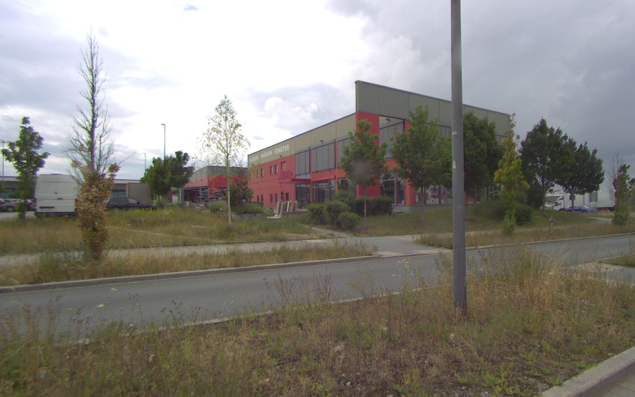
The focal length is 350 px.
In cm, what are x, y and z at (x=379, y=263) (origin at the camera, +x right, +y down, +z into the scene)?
(170, 171, 948)

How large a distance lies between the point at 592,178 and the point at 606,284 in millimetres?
40058

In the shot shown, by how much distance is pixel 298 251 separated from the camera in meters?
11.8

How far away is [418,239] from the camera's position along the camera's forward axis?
15065mm

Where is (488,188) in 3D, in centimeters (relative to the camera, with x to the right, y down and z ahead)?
(2009, -108, 4038)

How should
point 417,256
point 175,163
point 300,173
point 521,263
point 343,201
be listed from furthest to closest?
point 300,173, point 175,163, point 343,201, point 417,256, point 521,263

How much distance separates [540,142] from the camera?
3248cm

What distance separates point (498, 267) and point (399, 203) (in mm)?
29097

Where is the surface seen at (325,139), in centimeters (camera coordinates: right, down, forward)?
(104, -755, 4624)

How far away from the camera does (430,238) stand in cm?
1454

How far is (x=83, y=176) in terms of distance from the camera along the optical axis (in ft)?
27.3

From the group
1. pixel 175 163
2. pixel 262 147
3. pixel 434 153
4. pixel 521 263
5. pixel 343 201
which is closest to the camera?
pixel 521 263

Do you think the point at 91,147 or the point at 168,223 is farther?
the point at 168,223

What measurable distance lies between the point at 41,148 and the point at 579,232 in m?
28.6

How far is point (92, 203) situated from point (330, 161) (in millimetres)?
38018

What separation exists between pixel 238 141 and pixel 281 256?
30.3 feet

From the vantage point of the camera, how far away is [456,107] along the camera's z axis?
412 centimetres

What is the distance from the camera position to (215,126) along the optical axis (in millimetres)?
17418

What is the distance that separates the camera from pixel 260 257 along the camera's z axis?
9.50 metres

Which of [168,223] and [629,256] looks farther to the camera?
[168,223]

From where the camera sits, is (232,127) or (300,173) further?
(300,173)

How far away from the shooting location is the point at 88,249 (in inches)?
323

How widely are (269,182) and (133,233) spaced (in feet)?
160
